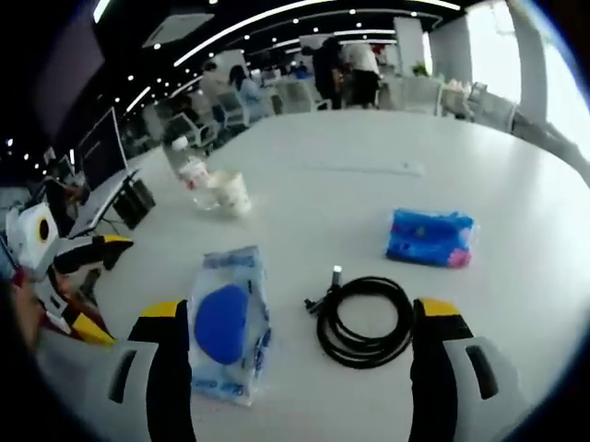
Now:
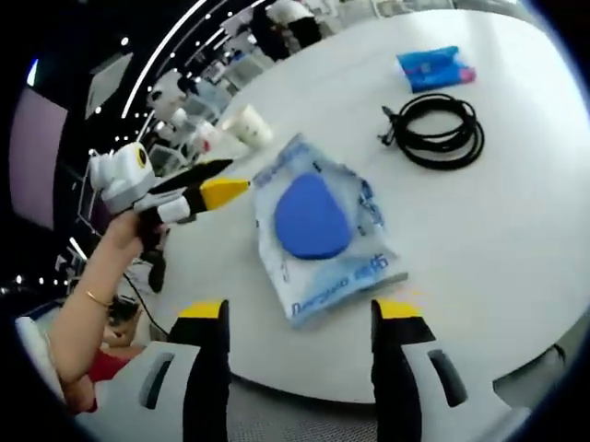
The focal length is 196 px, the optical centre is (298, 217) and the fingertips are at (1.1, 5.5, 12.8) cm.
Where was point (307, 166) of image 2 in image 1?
[244, 280]
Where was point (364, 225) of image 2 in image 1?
[247, 360]
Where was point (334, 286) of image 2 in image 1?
[207, 381]
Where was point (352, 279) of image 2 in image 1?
[218, 386]
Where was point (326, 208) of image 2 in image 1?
[233, 328]
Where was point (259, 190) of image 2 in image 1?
[204, 269]
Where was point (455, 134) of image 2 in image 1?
[365, 342]
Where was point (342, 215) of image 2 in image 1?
[238, 343]
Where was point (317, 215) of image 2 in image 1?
[225, 328]
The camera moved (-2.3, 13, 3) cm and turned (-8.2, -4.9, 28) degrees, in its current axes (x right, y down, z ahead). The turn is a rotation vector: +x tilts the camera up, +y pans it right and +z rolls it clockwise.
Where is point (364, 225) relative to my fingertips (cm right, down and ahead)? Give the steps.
In image 1: (247, 360)
Lens distortion: too large to triangulate
Depth ≈ 15.8 cm
Right of the camera ≈ 5.5 cm
Down from the camera ≈ 0.6 cm
Offset = (right, down, depth) - fingertips = (5.5, 0.6, 15.8) - (1.1, 5.5, 12.8) = (4.4, -4.9, 3.0) cm
Between the fingers? no
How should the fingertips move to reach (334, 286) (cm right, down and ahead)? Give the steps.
In image 1: (207, 381)
Lens distortion: too large to triangulate
Depth ≈ 14.2 cm
Right of the camera ≈ 2.7 cm
Down from the camera ≈ 5.3 cm
Offset = (right, down, depth) - fingertips = (2.7, 5.3, 14.2) - (1.1, 5.5, 12.8) = (1.6, -0.2, 1.4) cm
Between the fingers? maybe
